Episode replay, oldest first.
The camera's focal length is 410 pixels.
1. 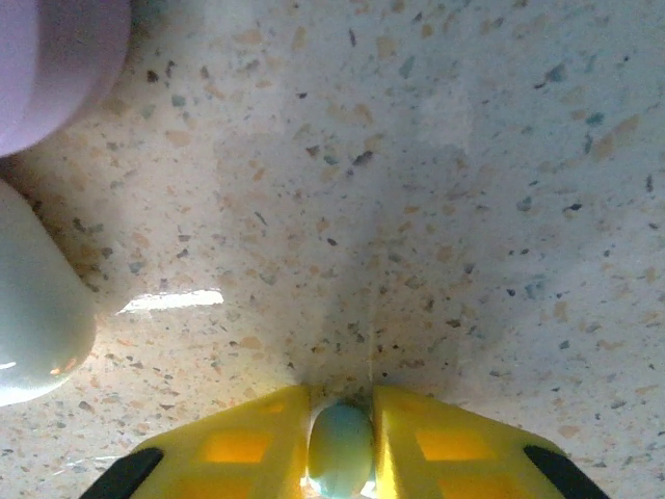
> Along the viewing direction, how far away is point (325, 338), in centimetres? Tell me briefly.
Point (325, 338) appears at a camera distance of 8.3cm.
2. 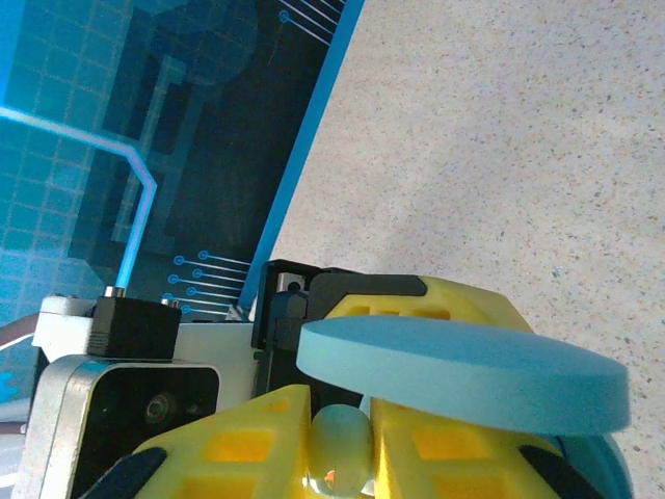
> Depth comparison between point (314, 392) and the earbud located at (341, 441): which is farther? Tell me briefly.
As for point (314, 392) and the earbud located at (341, 441), the farther away is point (314, 392).
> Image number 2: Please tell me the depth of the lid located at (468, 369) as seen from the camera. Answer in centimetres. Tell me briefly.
The camera sees the lid located at (468, 369) at a depth of 5.5cm.
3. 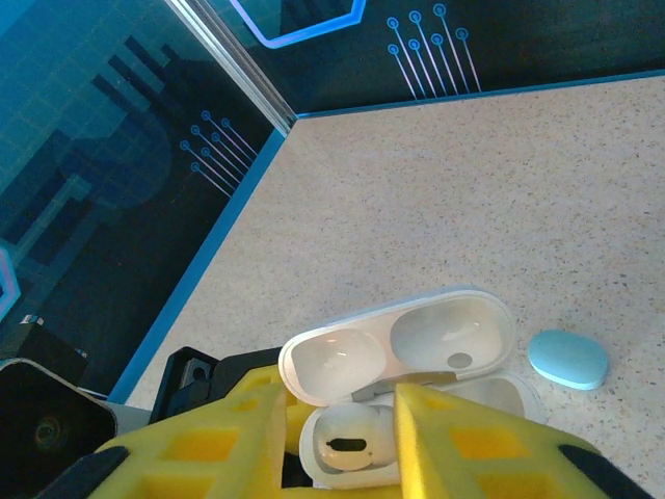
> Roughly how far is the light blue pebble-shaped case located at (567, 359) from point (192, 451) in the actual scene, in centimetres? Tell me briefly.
distance from the light blue pebble-shaped case located at (567, 359) to point (192, 451) is roughly 34.0cm
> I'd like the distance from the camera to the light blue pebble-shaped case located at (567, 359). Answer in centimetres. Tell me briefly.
From the lens, the light blue pebble-shaped case located at (567, 359) is about 32.9cm away.
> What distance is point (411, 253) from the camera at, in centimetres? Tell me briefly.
Measured from the camera, point (411, 253) is 50.3cm away.
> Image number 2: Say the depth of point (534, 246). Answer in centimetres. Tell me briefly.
The camera is separated from point (534, 246) by 36.5cm.
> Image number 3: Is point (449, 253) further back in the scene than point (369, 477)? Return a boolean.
True
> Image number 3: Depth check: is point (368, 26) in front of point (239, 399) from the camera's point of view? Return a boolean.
False
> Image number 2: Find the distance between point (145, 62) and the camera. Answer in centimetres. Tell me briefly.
Point (145, 62) appears at a camera distance of 59.0cm.
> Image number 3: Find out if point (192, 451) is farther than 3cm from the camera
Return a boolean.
True
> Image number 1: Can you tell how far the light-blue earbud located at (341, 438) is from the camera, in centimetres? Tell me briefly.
Along the camera's viewing axis, the light-blue earbud located at (341, 438) is 8.3cm out.
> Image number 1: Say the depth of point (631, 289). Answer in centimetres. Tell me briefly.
Looking through the camera, point (631, 289) is about 7.6cm away.
